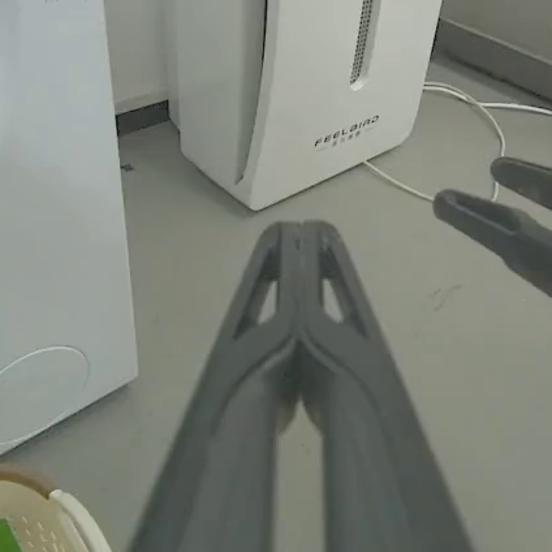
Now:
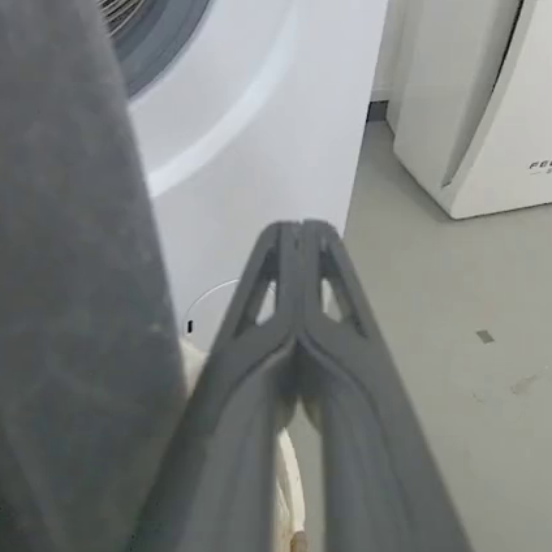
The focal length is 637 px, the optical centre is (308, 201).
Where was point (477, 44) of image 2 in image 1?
[234, 36]
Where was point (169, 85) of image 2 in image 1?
out of view
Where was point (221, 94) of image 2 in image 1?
out of view
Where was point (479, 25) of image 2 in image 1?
[232, 16]
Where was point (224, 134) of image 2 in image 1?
out of view
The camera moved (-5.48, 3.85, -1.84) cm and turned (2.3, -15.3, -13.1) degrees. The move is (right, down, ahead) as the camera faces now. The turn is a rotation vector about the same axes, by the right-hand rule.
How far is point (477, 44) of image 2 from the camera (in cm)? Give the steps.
Match in image 1: (234, 36)
Lens distortion: small
Corrected for the turn = (234, 36) rotated by (-2.3, 15.3, 13.1) degrees = (440, 68)
Disparity in x = 440 − 477 = -37 px
Pixels from centre = 440 − 308 = 132 px
Depth = (focal length × move right − pixels from centre × move ahead) / disparity = (637 × (-5.48) − 132 × (-1.84)) / (-37) = (-3490.76 − (-242.88)) / (-37) = -3247.88 / (-37) = 87.8 cm
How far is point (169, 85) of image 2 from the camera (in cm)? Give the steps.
Match in image 1: out of view, so can't triangulate
Estimated depth ≈ 50.1 cm
